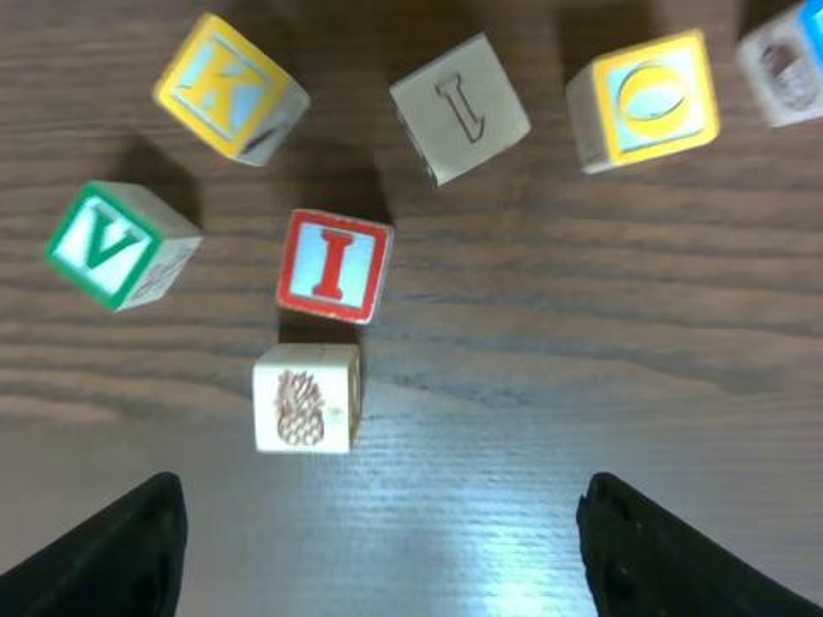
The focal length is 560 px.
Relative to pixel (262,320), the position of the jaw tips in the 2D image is lower.
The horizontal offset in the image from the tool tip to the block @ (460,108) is 2.4 centimeters to the right.
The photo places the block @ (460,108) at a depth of 15.6 centimeters.
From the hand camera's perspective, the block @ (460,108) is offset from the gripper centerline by 5.4 centimeters up.
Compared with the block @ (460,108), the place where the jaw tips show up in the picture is lower.
